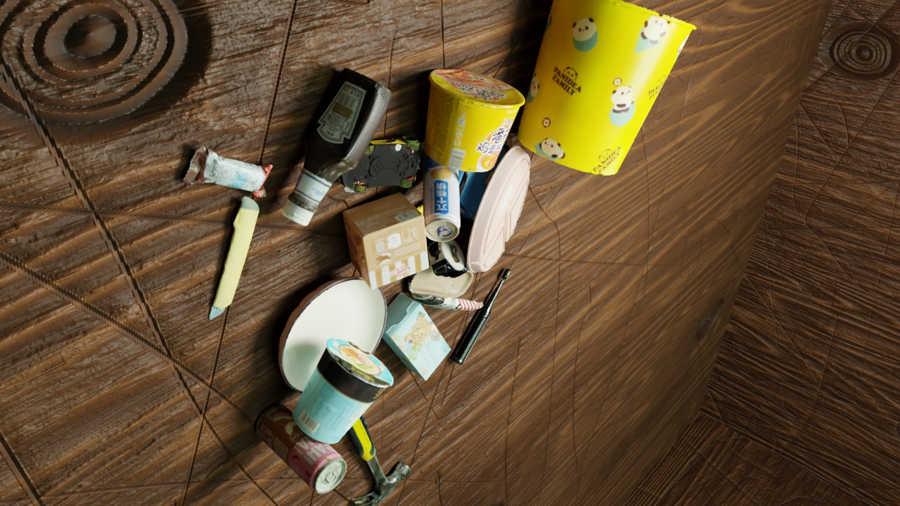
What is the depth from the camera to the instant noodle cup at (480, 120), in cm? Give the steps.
Edge pixels: (471, 71), (471, 172)
Real span across the view ≈ 14.5 cm
Span in pixels = 172 − 71 = 101 px
Focal length ≈ 650 px
Depth = focal length × real span / span in pixels = 650 × 14.5 / 101 = 93.3 cm
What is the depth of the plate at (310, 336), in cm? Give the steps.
Edge pixels: (278, 356), (384, 298)
Real span across the view ≈ 17.9 cm
Span in pixels = √((384 − 278)² + (356 − 298)²) = 121 px
Depth = focal length × real span / span in pixels = 650 × 17.9 / 121 = 96.2 cm
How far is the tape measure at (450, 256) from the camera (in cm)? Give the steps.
Edge pixels: (430, 259), (465, 259)
Real span across the view ≈ 5.8 cm
Span in pixels = 465 − 430 = 35 px
Depth = focal length × real span / span in pixels = 650 × 5.8 / 35 = 107.7 cm
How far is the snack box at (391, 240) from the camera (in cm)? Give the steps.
Edge pixels: (374, 200), (400, 279)
Real span across the view ≈ 11.9 cm
Span in pixels = √((400 − 374)² + (279 − 200)²) = 83 px
Depth = focal length × real span / span in pixels = 650 × 11.9 / 83 = 93.2 cm
